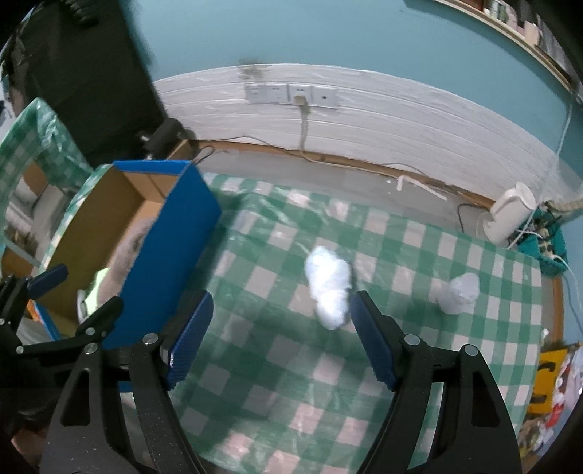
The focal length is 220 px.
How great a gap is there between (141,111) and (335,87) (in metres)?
0.85

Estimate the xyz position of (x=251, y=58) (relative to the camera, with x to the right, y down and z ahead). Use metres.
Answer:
(-0.104, -0.614, 0.596)

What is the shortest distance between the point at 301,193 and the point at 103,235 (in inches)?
14.92

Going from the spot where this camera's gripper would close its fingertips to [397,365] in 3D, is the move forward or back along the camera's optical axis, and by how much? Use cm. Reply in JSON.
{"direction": "back", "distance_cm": 6.7}

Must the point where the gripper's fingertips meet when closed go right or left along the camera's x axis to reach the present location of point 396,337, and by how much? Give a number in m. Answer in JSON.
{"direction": "right", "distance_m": 0.044}

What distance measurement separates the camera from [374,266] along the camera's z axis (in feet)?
0.93

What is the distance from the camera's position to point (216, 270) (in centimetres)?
28.6

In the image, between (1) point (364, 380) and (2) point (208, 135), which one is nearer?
(1) point (364, 380)

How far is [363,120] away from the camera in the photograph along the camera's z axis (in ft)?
2.23

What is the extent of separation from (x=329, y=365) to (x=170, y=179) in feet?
1.11

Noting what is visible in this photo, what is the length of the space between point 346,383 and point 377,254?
0.572ft

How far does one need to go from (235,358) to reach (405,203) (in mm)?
792

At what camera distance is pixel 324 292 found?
0.24 metres

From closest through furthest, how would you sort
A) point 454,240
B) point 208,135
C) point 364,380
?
point 364,380 < point 454,240 < point 208,135

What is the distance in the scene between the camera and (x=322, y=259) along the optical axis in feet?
0.83

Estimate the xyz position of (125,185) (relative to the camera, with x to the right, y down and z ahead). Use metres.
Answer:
(-0.312, -0.101, 0.361)

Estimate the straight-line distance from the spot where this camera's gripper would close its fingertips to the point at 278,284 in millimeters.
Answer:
157

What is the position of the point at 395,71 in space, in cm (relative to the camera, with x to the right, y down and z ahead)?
(34.2, -49.6, 47.6)

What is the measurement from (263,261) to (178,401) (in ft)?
0.73

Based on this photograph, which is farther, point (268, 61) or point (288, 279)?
point (268, 61)

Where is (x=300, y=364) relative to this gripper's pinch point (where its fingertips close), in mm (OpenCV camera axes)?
(21, 116, 108)

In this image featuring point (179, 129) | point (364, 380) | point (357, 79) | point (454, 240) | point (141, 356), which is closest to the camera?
point (141, 356)

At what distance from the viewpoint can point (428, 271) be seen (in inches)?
10.56

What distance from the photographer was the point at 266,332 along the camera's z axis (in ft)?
0.84

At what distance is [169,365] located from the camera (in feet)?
0.21

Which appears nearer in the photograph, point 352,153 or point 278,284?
point 278,284

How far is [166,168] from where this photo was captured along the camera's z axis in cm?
28.4
